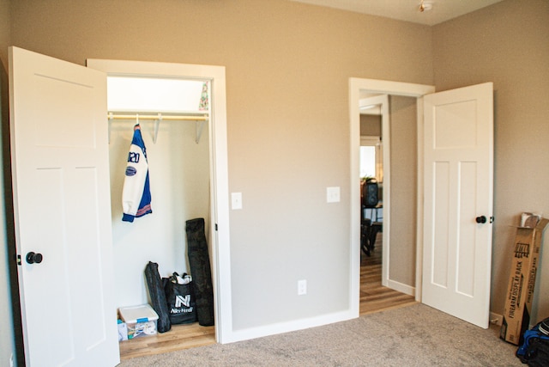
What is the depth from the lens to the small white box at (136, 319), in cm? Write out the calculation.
Edge pixels: (122, 322), (158, 315)
Physical size across the view ≈ 30.0 cm
Size in pixels = √((158 - 122)² + (322 - 315)²) = 37 px
Focal length ≈ 370 px
Distance = focal length × physical size / size in pixels = 370 × 30.0 / 37 = 300.0 cm
